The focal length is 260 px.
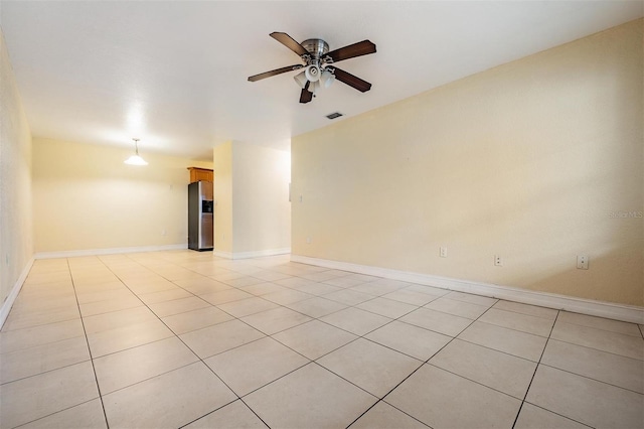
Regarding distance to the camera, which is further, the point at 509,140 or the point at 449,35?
the point at 509,140

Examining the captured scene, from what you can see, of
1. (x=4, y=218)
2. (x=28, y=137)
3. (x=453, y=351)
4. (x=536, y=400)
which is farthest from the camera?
(x=28, y=137)

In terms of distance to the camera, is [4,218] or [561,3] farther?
[4,218]

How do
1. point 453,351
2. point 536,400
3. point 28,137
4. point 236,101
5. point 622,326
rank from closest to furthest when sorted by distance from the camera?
point 536,400
point 453,351
point 622,326
point 236,101
point 28,137

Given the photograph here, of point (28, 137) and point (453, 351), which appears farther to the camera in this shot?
point (28, 137)

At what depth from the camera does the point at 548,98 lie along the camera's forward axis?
2539 mm

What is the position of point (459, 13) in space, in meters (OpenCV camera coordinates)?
(1.09, -1.59, 2.07)

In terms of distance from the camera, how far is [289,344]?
179cm

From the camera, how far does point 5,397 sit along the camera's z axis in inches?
49.6

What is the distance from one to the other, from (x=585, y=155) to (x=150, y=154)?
8117mm

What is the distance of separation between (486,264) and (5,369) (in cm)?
390

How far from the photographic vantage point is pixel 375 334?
1948 millimetres

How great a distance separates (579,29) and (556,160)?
112 cm

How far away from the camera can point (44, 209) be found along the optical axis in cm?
538

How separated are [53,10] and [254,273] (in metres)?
3.38

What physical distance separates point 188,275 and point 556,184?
15.2ft

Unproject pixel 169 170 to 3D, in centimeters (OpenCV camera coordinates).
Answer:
(-411, -118, 704)

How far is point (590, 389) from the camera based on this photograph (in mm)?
1347

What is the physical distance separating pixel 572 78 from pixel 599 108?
0.37m

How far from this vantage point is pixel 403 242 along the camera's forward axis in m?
3.57

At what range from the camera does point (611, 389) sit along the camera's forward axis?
1.34 m

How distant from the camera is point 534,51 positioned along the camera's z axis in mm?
2578

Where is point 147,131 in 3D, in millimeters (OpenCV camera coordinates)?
(-3260, -1550, 4879)
